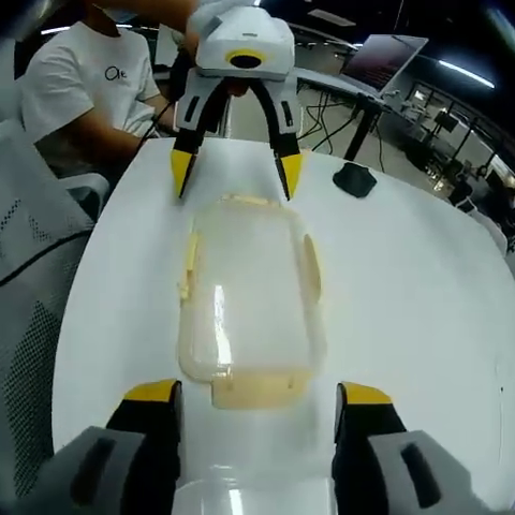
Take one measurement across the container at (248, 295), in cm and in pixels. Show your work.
Real span ≈ 11.7 cm
Edges: (180, 302), (319, 302)
Span in pixels = 319 - 180 = 139 px
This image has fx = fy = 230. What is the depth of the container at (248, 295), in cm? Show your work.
Depth = focal length · real span / span in pixels = 230 · 11.7 / 139 = 19.4 cm
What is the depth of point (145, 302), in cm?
16.4
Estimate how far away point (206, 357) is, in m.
0.150
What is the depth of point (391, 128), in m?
3.214
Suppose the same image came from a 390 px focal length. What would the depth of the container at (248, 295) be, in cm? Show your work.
Depth = focal length · real span / span in pixels = 390 · 11.7 / 139 = 32.8 cm
